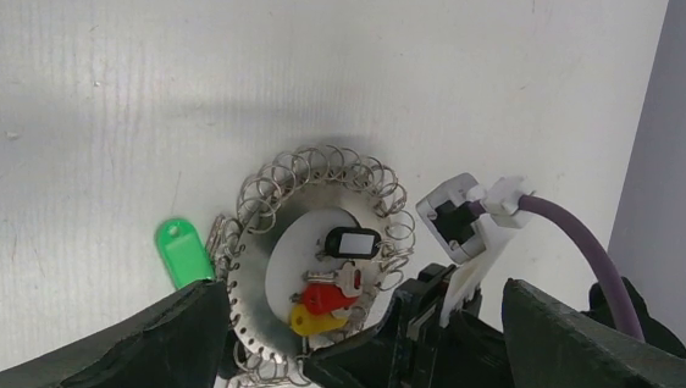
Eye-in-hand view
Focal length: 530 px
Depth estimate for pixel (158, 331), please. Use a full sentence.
Pixel (158, 331) sits 10.4 cm from the camera.

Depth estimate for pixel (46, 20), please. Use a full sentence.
Pixel (46, 20) sits 23.8 cm from the camera.

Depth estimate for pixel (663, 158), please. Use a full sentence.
Pixel (663, 158) sits 67.3 cm from the camera.

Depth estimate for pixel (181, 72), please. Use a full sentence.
Pixel (181, 72) sits 27.9 cm from the camera.

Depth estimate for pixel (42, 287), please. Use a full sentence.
Pixel (42, 287) sits 25.6 cm from the camera.

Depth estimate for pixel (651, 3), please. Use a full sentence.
Pixel (651, 3) sits 58.0 cm from the camera.

